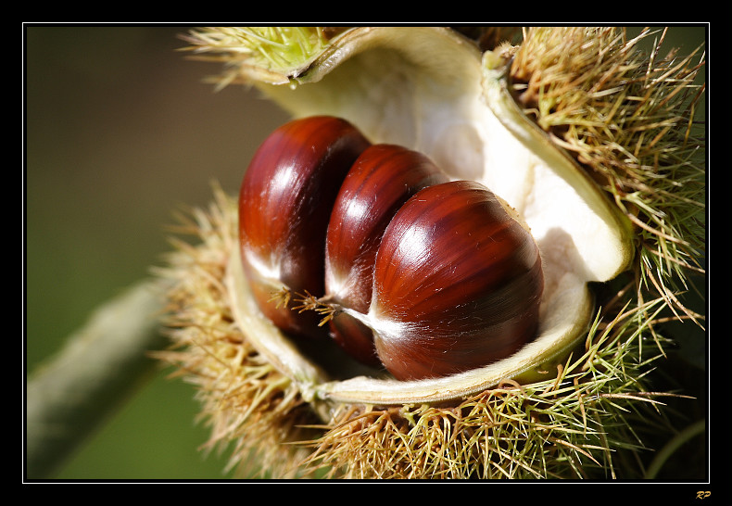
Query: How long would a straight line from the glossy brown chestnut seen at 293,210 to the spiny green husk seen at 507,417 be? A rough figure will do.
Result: 4 centimetres.
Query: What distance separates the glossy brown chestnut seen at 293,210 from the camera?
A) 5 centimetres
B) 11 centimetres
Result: B
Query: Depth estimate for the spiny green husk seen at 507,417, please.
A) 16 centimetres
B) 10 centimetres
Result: B
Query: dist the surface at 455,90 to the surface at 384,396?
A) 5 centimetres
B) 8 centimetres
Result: A
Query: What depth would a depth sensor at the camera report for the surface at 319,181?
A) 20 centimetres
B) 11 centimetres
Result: B
